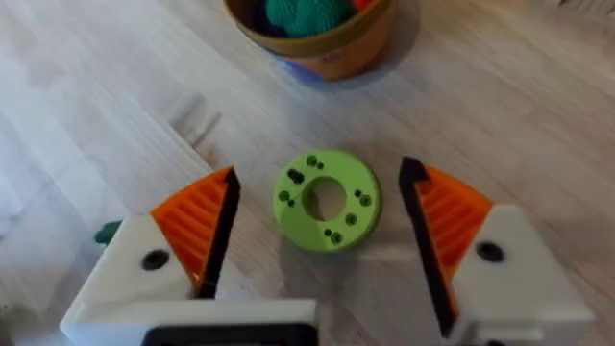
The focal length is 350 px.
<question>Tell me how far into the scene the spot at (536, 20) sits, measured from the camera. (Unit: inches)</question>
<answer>Roughly 12.3in.</answer>
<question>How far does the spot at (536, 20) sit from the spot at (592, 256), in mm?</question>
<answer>Somewhere around 204mm.</answer>
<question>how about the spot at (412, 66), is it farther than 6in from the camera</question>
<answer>Yes.</answer>
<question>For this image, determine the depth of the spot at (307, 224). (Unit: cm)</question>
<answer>It's roughly 28.8cm from the lens.</answer>
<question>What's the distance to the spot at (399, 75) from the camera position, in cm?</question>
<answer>Roughly 32.8cm.</answer>
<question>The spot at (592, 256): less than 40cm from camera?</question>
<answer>Yes.</answer>
